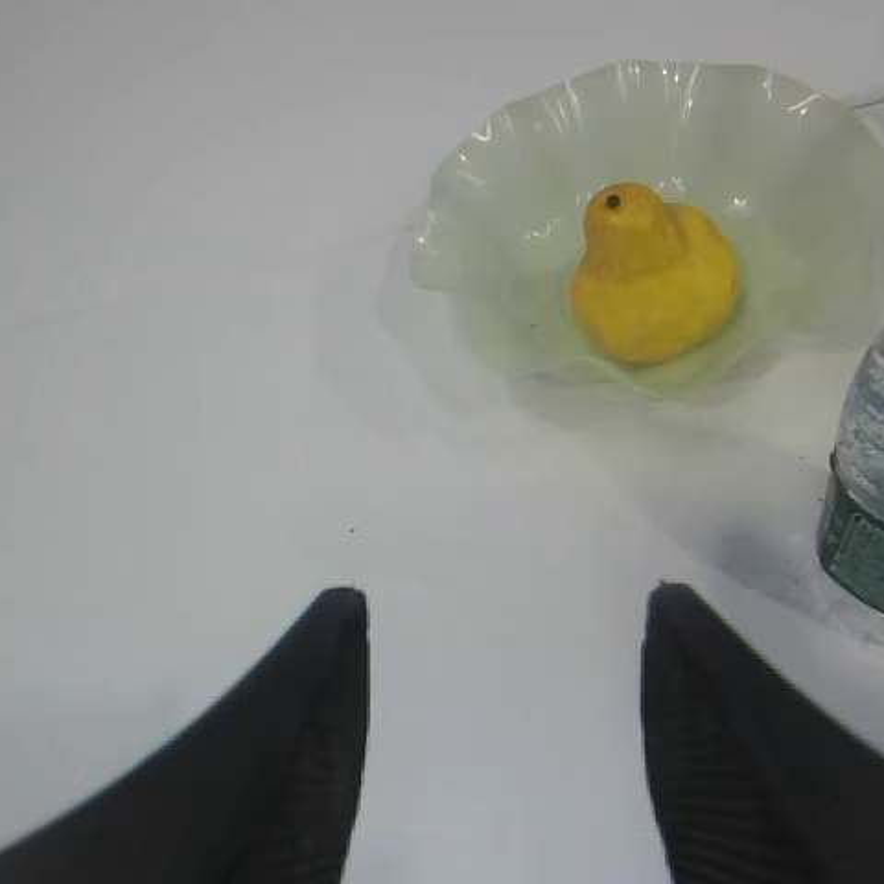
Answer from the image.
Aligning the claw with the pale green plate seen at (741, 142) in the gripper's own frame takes 4.9 inches right and 1.4 inches up.
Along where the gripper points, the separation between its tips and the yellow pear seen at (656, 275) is 10.9 inches.
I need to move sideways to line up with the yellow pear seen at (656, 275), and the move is 2.6 inches right.
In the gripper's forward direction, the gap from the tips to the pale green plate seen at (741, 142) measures 15.1 inches.
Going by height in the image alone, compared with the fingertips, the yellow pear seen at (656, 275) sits higher.
